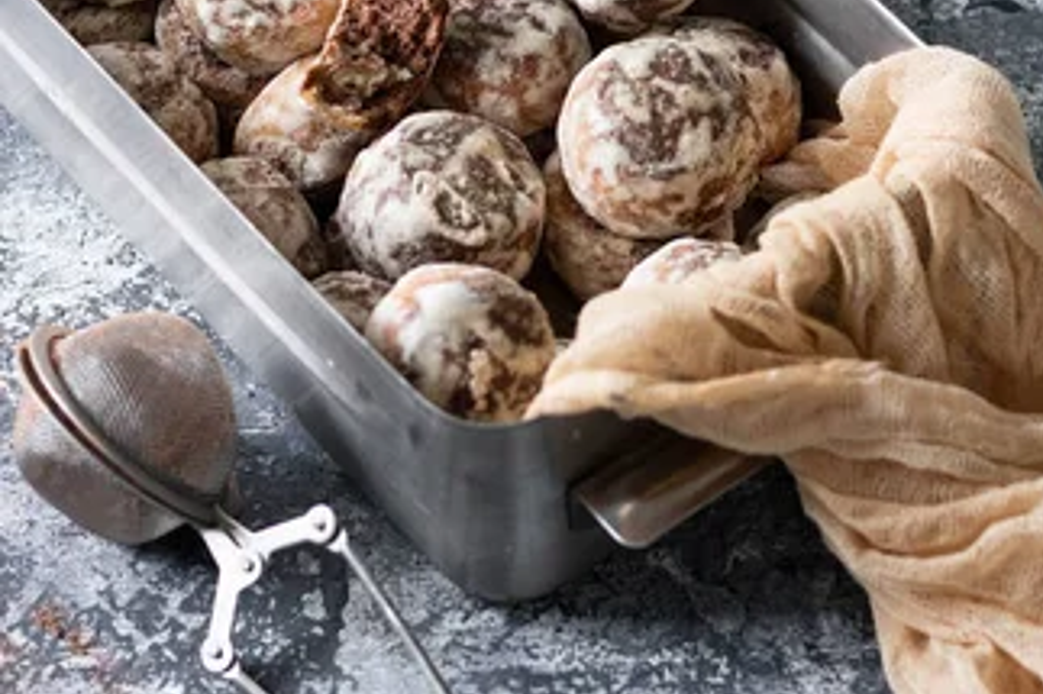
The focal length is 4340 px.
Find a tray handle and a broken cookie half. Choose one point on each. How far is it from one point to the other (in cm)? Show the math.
Tray handle: pixel (660, 489), depth ≈ 89.1 cm
Broken cookie half: pixel (382, 37), depth ≈ 96.2 cm
Offset across the image ≈ 11.0 cm
Depth offset = 96.2 - 89.1 = 7.1 cm
Straight-line distance = √(offset across the image² + depth offset²) = √(11.0² + 7.1²) = 13.1 cm
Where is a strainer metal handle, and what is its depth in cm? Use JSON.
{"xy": [227, 666], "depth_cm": 92.2}
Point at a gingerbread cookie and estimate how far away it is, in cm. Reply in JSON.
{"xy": [660, 137], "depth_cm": 93.9}
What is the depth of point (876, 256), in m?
0.910
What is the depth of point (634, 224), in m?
0.945
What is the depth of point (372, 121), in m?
0.965
